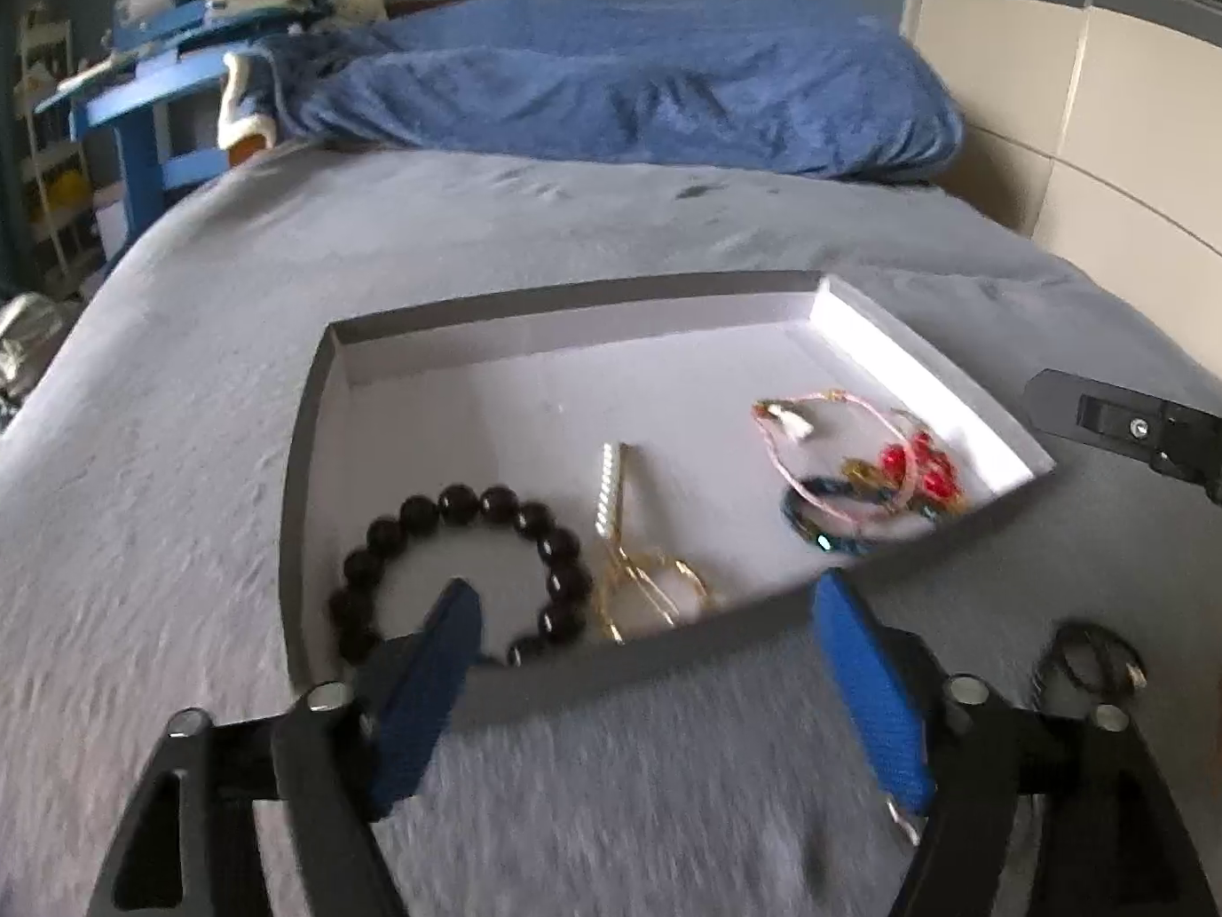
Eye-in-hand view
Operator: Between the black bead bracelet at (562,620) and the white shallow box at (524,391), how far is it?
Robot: 13.0 cm
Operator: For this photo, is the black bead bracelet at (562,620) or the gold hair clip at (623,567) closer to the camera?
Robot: the black bead bracelet
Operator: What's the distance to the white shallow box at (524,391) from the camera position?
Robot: 25.2 cm
